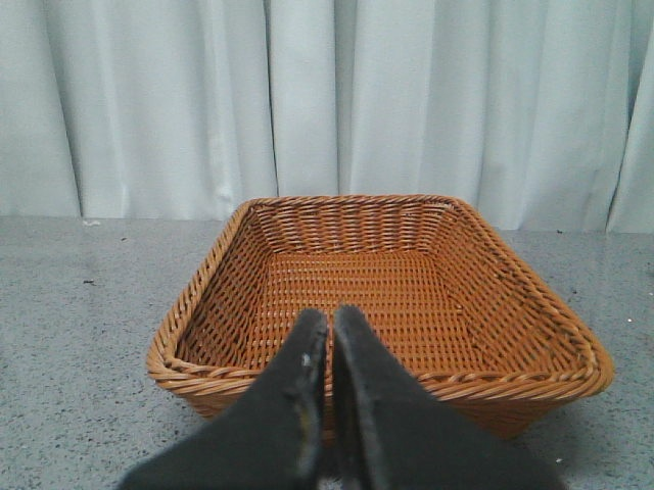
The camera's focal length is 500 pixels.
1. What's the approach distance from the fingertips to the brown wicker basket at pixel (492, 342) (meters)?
0.205m
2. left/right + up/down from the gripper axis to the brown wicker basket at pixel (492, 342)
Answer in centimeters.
right: 11.9cm / down: 13.0cm
